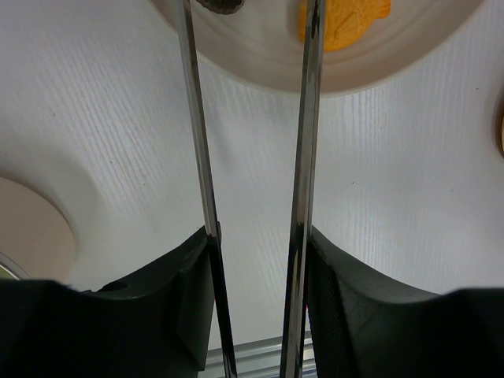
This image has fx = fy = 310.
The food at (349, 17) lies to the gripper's right.
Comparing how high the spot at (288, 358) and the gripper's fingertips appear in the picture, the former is lower.
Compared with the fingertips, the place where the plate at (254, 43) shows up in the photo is higher.
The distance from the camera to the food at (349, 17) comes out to 0.157 metres.
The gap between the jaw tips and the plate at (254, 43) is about 0.104 metres.
